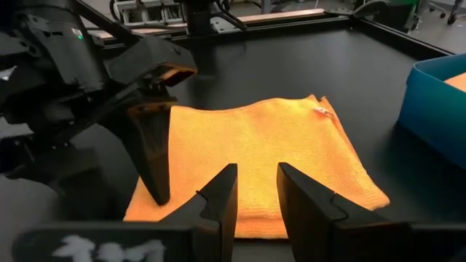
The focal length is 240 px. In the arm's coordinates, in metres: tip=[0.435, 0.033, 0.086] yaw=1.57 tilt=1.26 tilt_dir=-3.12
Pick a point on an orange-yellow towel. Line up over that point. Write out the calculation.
Orange-yellow towel: at (226, 130)
Going straight down, the gripper lands at: (257, 260)
Gap right in the image ≈ -0.025 m
Gap up in the image ≈ 0.130 m
Image right, in the arm's axes = (cos(yaw), sin(yaw)) = (cos(1.57), sin(1.57)) = (0.001, 1.000)
Image up, in the arm's axes = (-sin(yaw), cos(yaw)) = (-1.000, 0.001)
Move = gap right * image right + gap up * image up = -0.025 * (0.001, 1.000) + 0.130 * (-1.000, 0.001) = (-0.130, -0.025) m
Target = tip + move = (0.435, 0.033) + (-0.130, -0.025) = (0.305, 0.008) m
Length of the move = sqrt((-0.130)^2 + (-0.025)^2) = 0.132 m
Already lined up (within 0.02 m)? 0.132 >= 0.02, so no
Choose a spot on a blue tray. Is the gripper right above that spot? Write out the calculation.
Blue tray: at (432, 113)
Going straight down, the gripper lands at: (257, 260)
Gap right in the image ≈ 0.178 m
Gap up in the image ≈ 0.115 m
Image right, in the arm's axes = (cos(yaw), sin(yaw)) = (cos(1.57), sin(1.57)) = (0.001, 1.000)
Image up, in the arm's axes = (-sin(yaw), cos(yaw)) = (-1.000, 0.001)
Move = gap right * image right + gap up * image up = 0.178 * (0.001, 1.000) + 0.115 * (-1.000, 0.001) = (-0.115, 0.178) m
Target = tip + move = (0.435, 0.033) + (-0.115, 0.178) = (0.320, 0.211) m
Length of the move = sqrt((-0.115)^2 + 0.178^2) = 0.212 m
Lined up (within 0.02 m)? 0.212 >= 0.02, so no
